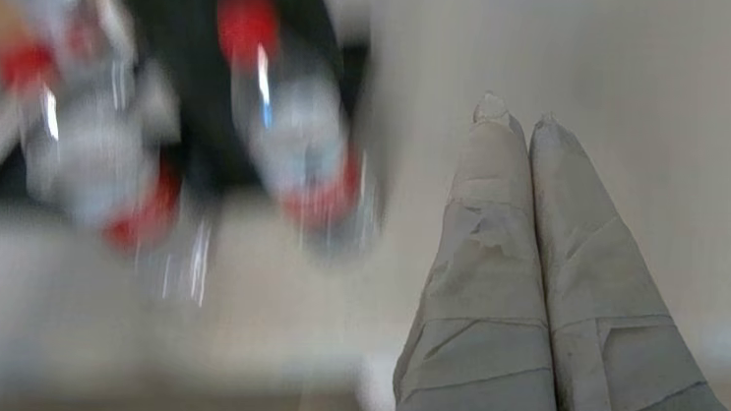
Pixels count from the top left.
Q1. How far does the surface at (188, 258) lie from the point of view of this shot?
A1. 21.8 inches

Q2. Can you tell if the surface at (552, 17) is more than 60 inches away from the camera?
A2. Nope

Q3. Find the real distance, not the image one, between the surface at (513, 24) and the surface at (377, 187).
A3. 10.3 inches

